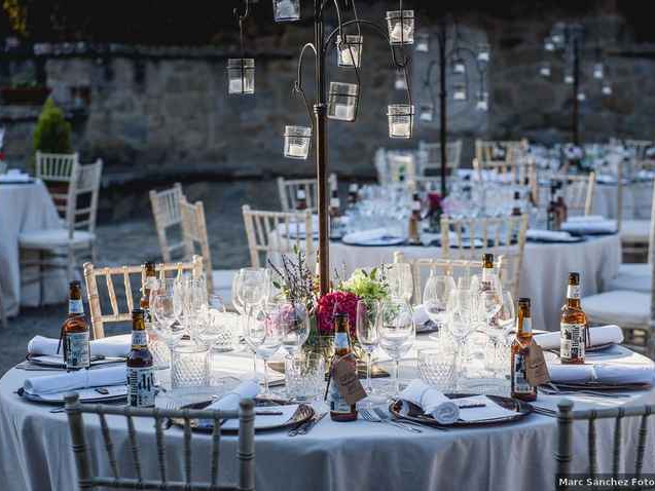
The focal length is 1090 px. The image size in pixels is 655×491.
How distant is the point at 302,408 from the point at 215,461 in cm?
45

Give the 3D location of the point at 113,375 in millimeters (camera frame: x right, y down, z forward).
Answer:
(-549, 334, 2790)

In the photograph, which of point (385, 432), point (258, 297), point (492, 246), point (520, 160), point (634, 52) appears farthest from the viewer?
point (634, 52)

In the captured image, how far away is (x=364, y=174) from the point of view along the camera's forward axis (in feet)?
41.6

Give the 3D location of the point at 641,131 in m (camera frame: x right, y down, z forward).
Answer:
(3.44, -1.25, 11.91)

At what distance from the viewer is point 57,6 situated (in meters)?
11.3

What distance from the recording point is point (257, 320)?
270 centimetres

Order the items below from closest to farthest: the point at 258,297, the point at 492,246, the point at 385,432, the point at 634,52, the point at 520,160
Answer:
the point at 385,432
the point at 258,297
the point at 492,246
the point at 520,160
the point at 634,52

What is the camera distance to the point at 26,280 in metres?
7.30

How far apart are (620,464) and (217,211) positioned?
9.59m

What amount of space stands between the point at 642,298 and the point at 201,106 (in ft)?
26.3

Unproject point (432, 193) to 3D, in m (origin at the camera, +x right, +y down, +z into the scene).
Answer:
(0.57, -0.28, 5.87)

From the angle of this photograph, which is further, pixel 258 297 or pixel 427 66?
pixel 427 66

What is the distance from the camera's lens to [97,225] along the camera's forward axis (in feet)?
35.3

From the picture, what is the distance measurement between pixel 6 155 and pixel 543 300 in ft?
21.9

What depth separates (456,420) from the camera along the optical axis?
2408 mm

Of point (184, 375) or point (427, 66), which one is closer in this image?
point (184, 375)

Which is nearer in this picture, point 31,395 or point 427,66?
point 31,395

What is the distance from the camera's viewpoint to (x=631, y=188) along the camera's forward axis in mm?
8182

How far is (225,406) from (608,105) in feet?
33.8

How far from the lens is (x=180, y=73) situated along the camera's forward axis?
39.5ft

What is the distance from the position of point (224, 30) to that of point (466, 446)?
1070 cm

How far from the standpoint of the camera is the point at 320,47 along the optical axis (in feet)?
9.57
